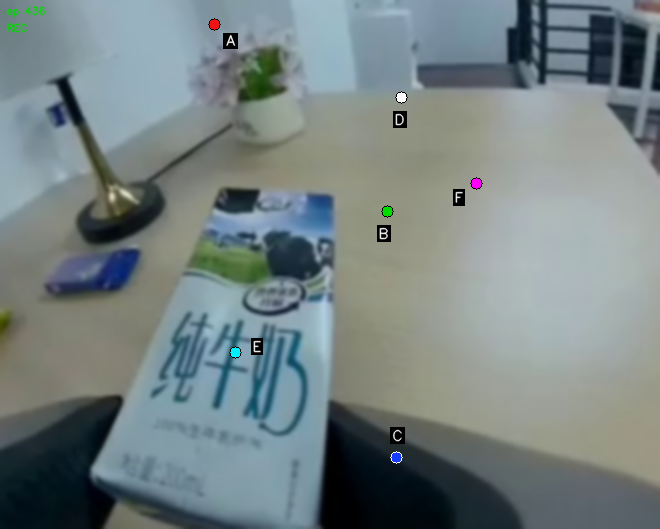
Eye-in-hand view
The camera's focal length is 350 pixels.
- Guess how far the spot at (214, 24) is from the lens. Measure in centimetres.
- 93.3 cm
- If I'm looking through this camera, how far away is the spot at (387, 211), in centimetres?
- 37.0 cm
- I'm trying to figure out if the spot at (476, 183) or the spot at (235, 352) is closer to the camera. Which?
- the spot at (235, 352)
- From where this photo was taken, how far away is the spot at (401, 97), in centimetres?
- 64.7 cm
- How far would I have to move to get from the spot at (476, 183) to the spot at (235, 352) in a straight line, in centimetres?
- 37.5 cm
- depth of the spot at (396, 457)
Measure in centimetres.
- 6.8 cm
